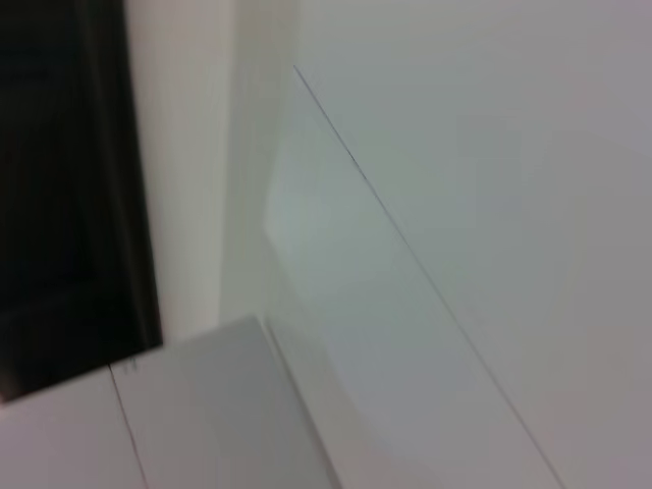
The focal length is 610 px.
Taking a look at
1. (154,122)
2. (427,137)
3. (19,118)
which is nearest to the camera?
(427,137)

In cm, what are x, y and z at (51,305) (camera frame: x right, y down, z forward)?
(-135.1, 28.1, 298.9)

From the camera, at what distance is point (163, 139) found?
1684mm

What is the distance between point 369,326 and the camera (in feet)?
2.792

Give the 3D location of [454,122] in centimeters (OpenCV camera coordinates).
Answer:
(11.0, -11.2, 56.0)

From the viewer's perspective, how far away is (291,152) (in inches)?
35.86

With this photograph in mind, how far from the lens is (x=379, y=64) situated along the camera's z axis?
63.9cm

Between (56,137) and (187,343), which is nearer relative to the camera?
(187,343)

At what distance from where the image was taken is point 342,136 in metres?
0.755

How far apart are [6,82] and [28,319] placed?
1318 millimetres

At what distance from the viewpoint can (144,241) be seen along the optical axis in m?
2.588

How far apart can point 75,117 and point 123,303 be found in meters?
1.113

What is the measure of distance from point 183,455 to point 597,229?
0.987m

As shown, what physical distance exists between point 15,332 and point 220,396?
216.3cm

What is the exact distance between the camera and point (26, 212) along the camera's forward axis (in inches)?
100.03

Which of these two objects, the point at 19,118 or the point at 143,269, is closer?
the point at 19,118

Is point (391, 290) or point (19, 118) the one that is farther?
point (19, 118)

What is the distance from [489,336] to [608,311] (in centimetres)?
15.5

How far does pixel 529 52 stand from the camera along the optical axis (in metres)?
0.464

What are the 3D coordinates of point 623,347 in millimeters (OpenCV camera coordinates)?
(219, 76, 468)

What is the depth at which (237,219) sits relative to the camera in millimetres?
1266

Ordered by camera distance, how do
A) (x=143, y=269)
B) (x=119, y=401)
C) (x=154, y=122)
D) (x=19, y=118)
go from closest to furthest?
(x=119, y=401) < (x=154, y=122) < (x=19, y=118) < (x=143, y=269)

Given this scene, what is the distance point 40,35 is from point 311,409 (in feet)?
5.201
